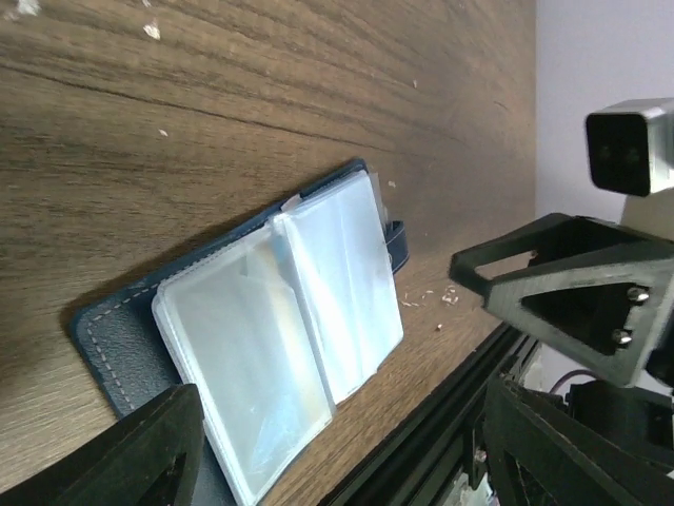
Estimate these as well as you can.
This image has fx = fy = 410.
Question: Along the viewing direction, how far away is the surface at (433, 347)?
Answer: Approx. 31.7 centimetres

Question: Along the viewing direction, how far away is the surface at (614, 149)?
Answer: Approx. 20.4 centimetres

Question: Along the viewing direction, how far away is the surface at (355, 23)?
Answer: Approx. 21.7 centimetres

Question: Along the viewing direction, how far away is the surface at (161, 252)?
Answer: Approx. 13.0 centimetres

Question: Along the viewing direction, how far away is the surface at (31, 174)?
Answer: Approx. 10.1 centimetres

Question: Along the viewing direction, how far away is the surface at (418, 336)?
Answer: Approx. 29.4 centimetres

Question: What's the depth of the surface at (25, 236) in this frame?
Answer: Approx. 10.0 centimetres

